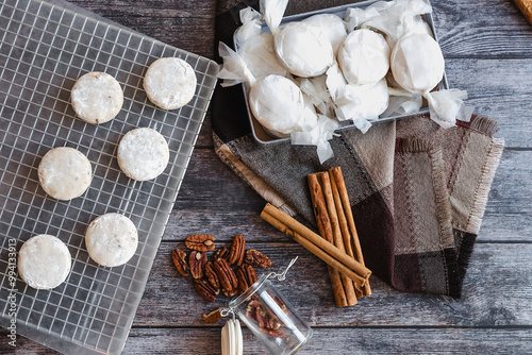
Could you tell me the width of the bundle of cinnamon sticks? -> ~4.8 cm
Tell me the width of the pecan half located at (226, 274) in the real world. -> ~1.4 cm
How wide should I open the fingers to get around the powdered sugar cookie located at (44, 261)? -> ~4.4 cm
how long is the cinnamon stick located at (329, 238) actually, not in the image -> ~11.9 cm
